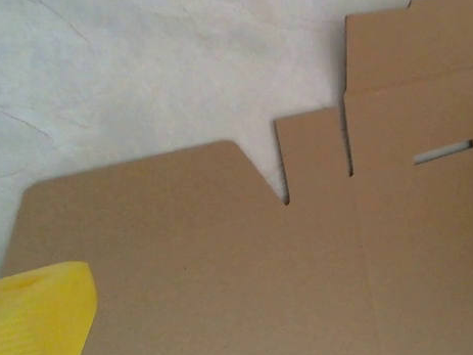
The lateral shift required before the jaws line up with the cardboard at <366, 276> is 5.2 cm right.
From the lens, the cardboard at <366, 276> is about 28.2 cm away.
